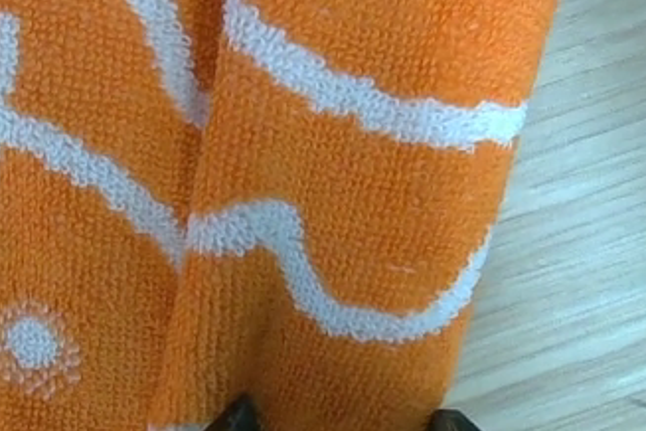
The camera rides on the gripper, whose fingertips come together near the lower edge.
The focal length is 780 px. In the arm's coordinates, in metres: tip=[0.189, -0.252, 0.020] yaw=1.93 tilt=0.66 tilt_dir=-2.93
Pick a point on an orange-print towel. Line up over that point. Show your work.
Orange-print towel: pixel (119, 145)
Going straight down, the gripper lands at: (347, 427)
Error right in the picture ≈ -0.039 m
Error up in the picture ≈ 0.052 m
Picture right, in the arm's axes = (cos(yaw), sin(yaw)) = (cos(1.93), sin(1.93)) = (-0.352, 0.936)
Picture up, in the arm's axes = (-sin(yaw), cos(yaw)) = (-0.936, -0.352)
Move = error right × picture right + error up × picture up = -0.039 × (-0.352, 0.936) + 0.052 × (-0.936, -0.352) = (-0.035, -0.055) m
Target = tip + move = (0.189, -0.252) + (-0.035, -0.055) = (0.154, -0.307) m
Distance to move = √((-0.035)² + (-0.055)²) = 0.065 m
Already lined up (within 0.02 m)? 0.065 ≥ 0.02, so no
